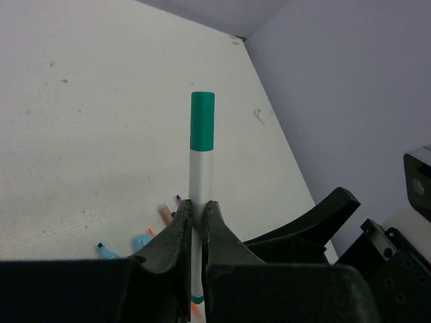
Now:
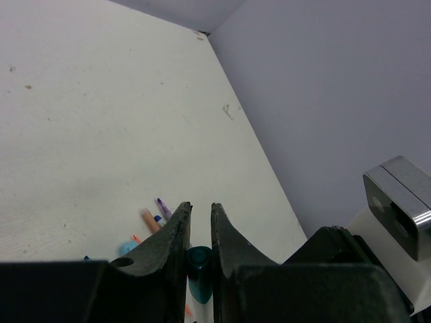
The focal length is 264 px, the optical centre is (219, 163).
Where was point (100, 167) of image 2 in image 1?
[123, 159]
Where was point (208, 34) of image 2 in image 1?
[245, 39]
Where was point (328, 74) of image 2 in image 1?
[369, 79]
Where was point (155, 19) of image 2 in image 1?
[192, 23]
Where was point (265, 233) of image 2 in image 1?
hidden
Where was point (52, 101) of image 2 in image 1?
[85, 95]
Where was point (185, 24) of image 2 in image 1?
[221, 28]
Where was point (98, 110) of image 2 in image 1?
[127, 105]
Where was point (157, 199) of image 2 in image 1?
[177, 196]
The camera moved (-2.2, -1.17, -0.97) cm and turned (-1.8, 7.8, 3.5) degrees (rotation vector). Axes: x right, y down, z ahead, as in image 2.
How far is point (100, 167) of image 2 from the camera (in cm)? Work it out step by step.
Same point in image 1: (123, 159)
Lens distortion: small
With the camera's turn undone = (123, 159) rotated by (1.8, -7.8, -3.5) degrees = (80, 158)
Disparity in x = 80 − 100 = -20 px
Pixels from centre = 80 − 219 = -139 px
Depth = (focal length × move right − pixels from centre × move ahead) / disparity = (264 × (-2.2) − (-139) × (-0.97)) / (-20) = (-580.8 − 134.83) / (-20) = -715.63 / (-20) = 35.8 cm
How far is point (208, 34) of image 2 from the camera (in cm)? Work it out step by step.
Same point in image 1: (245, 39)
Lens distortion: small
With the camera's turn undone = (245, 39) rotated by (1.8, -7.8, -3.5) degrees = (201, 29)
Disparity in x = 201 − 208 = -7 px, too small to triangulate
Depth by eye ≈ 82.7 cm
